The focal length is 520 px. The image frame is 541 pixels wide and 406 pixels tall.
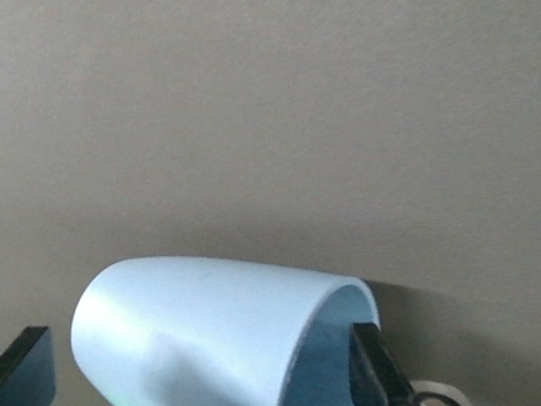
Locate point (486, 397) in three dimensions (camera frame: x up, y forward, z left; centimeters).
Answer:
(-6.8, 19.5, -7.6)

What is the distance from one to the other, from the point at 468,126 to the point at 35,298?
10.06 inches

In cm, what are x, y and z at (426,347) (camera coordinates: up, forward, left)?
(-5.3, 20.2, -5.8)

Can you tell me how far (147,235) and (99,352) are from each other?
91mm

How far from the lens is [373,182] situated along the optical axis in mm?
203

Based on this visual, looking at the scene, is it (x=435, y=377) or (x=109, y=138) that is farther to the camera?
(x=109, y=138)

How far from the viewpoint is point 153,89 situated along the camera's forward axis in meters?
0.247

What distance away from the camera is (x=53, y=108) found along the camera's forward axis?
0.281m

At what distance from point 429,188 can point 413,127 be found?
2.3cm

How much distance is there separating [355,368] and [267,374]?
2.7cm

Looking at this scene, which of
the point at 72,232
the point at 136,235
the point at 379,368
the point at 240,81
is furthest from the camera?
the point at 72,232

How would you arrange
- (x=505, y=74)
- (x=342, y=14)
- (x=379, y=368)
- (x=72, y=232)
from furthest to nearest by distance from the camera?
(x=72, y=232)
(x=342, y=14)
(x=505, y=74)
(x=379, y=368)

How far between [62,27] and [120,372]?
19.3 cm

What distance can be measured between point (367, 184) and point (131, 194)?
12.2cm

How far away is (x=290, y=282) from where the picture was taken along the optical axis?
160 mm

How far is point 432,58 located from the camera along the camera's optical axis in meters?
0.187

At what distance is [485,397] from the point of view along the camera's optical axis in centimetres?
19.5

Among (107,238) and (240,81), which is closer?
(240,81)

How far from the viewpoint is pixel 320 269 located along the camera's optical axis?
21.8cm

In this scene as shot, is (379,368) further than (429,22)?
No

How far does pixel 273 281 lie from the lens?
0.532 feet

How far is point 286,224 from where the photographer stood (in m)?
0.223

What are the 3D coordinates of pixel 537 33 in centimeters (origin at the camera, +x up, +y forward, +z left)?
(5.6, 17.2, -8.7)
